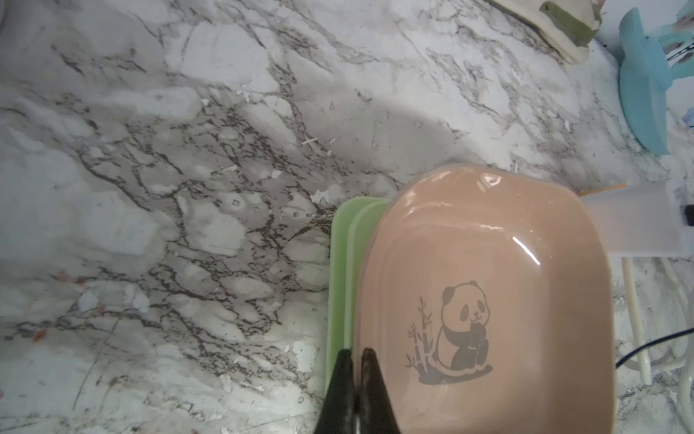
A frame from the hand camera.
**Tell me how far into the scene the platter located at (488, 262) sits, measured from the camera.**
Around 16.3cm.

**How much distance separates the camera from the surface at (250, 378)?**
Around 13.1cm.

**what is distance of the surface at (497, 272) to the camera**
Around 16.4cm.

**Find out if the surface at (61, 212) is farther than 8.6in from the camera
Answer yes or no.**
No.

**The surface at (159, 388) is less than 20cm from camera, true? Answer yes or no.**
Yes.

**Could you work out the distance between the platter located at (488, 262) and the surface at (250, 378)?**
Around 15.9cm.

